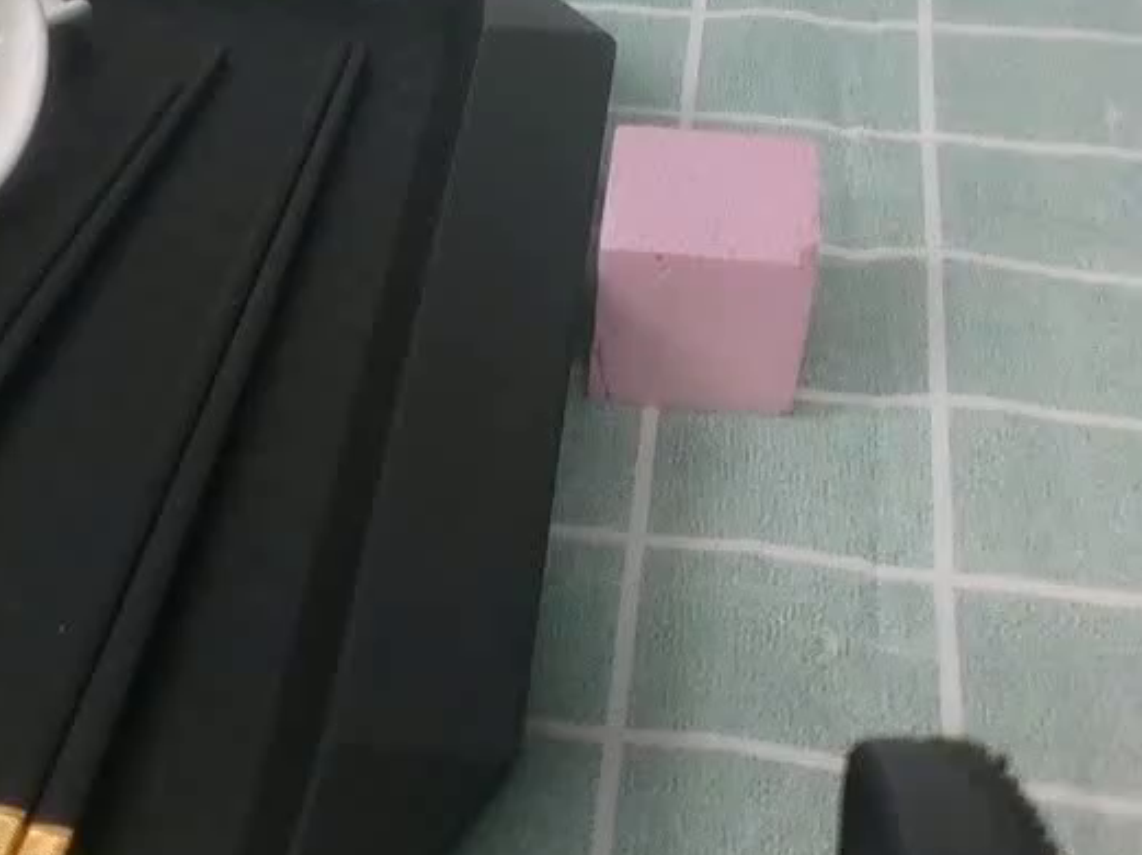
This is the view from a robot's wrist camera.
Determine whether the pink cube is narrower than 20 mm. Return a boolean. False
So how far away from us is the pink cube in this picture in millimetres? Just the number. 317
